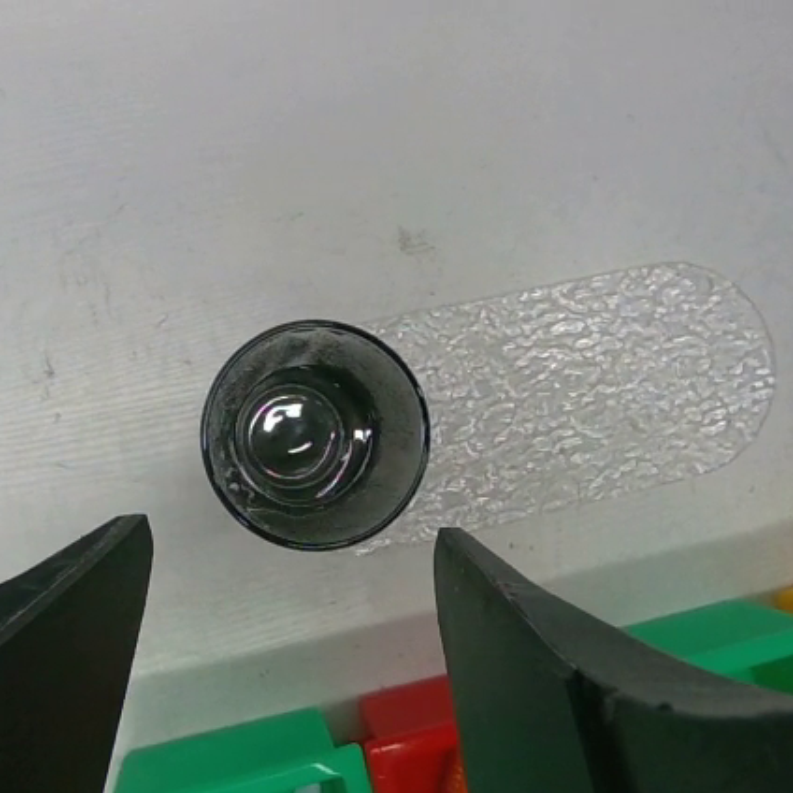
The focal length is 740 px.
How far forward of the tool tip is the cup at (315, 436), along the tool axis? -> 0.140 m along the approach axis.
